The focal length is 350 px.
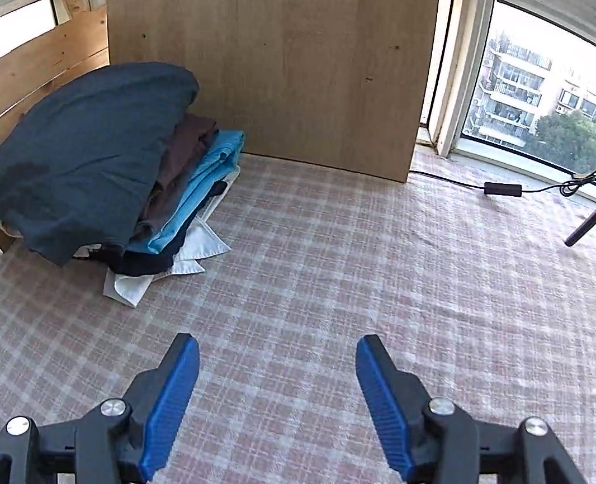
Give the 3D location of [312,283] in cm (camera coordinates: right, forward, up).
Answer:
(1.6, 38.2, -4.6)

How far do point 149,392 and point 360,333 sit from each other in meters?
0.289

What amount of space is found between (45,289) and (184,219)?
21.8cm

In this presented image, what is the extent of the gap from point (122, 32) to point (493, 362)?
69.5cm

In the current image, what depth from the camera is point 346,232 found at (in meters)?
0.436

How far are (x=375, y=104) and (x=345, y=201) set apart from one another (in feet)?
0.502

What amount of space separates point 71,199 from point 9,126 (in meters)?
0.267

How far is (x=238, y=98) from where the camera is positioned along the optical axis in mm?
489

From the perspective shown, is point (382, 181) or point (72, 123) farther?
point (382, 181)

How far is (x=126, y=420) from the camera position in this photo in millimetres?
66

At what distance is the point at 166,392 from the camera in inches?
3.13

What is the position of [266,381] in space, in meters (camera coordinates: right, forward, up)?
(-0.029, 0.305, -0.131)

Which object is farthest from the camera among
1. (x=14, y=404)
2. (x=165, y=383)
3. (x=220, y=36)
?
(x=220, y=36)

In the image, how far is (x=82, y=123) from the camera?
0.342m

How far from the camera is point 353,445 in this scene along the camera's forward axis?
0.866 feet

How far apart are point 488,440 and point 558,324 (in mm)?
404

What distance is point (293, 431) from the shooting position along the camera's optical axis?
27.3 cm

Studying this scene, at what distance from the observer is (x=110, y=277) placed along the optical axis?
1.171 ft

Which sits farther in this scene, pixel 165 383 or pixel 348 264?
pixel 348 264

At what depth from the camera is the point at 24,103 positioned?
0.397 meters

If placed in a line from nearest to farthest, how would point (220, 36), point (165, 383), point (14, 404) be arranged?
point (165, 383) → point (14, 404) → point (220, 36)

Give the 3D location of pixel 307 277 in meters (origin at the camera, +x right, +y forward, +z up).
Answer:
(0.011, 0.387, -0.040)

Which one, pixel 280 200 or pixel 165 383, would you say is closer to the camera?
pixel 165 383
